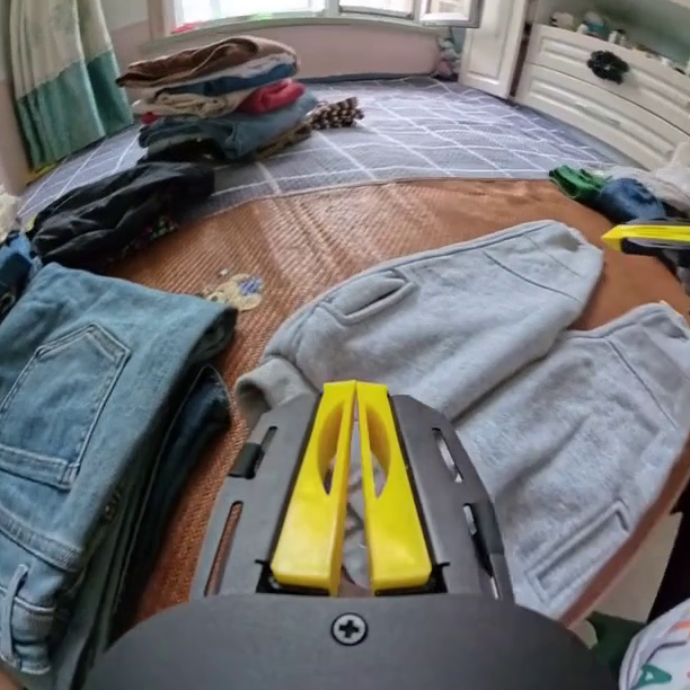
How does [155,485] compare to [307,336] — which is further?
[307,336]

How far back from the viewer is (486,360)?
1.188 ft

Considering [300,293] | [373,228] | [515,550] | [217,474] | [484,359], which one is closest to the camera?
[515,550]

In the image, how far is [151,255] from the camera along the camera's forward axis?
0.56 m

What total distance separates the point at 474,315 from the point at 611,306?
15.38 inches

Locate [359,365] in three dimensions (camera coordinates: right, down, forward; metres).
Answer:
(0.015, 0.023, 0.347)

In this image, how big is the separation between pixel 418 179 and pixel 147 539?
946 millimetres

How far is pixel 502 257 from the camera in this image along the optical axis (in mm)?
558

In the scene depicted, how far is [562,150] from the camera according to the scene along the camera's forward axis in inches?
53.04

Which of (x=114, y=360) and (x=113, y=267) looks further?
(x=113, y=267)

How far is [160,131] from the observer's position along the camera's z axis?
806 mm

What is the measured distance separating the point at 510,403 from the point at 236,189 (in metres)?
0.74

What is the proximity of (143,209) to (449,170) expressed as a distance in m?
0.84

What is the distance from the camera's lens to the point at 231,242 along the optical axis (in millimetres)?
568

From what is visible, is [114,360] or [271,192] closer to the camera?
[114,360]

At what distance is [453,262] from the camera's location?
0.52 meters

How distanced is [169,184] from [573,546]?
849mm

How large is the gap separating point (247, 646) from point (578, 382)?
1.499ft

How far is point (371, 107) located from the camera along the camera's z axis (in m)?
1.47

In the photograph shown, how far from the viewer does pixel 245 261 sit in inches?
20.97

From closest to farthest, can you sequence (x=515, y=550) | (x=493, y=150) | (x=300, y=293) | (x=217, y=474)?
(x=515, y=550) → (x=217, y=474) → (x=300, y=293) → (x=493, y=150)

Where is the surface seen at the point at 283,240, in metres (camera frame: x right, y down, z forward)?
(-0.113, -0.194, 0.570)

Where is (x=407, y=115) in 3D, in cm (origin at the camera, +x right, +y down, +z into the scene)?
(30.7, -119.2, 139.7)
